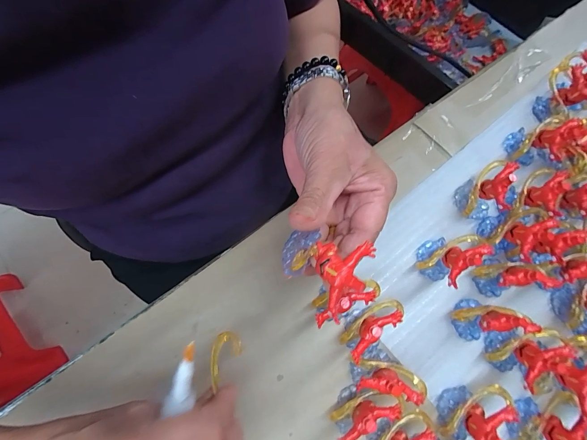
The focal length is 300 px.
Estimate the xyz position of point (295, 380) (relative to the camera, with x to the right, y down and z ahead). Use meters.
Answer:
(0.002, 0.135, 0.248)

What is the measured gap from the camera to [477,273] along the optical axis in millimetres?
256

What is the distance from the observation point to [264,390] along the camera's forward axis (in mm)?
246

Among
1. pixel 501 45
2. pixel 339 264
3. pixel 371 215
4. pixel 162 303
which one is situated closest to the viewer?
pixel 339 264

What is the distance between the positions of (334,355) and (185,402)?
12.9 cm

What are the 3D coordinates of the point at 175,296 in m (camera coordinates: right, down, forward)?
(-0.110, 0.071, 0.276)

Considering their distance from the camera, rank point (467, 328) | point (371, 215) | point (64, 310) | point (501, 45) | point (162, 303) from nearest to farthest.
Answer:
1. point (371, 215)
2. point (467, 328)
3. point (162, 303)
4. point (501, 45)
5. point (64, 310)

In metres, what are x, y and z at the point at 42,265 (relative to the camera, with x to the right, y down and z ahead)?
(-0.851, 0.156, 1.006)

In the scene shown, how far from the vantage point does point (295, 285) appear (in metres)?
0.272

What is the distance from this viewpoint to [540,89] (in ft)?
1.022

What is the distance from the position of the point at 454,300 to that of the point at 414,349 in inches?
2.18

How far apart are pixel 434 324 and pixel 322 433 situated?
128 mm

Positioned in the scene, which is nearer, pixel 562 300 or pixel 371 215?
pixel 371 215

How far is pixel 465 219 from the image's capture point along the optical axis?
27.6 centimetres

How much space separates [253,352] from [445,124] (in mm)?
294

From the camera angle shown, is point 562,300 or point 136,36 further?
point 562,300

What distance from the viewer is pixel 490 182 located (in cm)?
25.3

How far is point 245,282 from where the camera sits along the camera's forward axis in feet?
0.904

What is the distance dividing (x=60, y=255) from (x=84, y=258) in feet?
0.249

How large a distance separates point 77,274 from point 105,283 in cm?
10.6

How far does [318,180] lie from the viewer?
0.617ft

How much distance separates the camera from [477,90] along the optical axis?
326 mm

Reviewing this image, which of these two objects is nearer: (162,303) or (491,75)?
(162,303)
